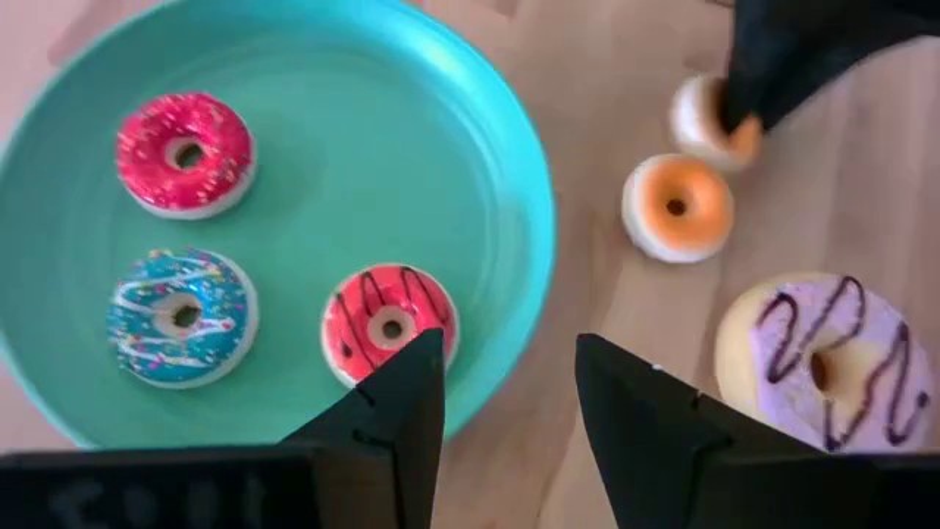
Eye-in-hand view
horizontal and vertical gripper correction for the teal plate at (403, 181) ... 1.6 inches to the left / 0.8 inches up
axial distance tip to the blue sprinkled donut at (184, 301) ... 2.2 inches
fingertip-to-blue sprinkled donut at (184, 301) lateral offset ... 4.4 inches to the left
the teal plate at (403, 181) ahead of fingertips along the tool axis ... 4.1 inches
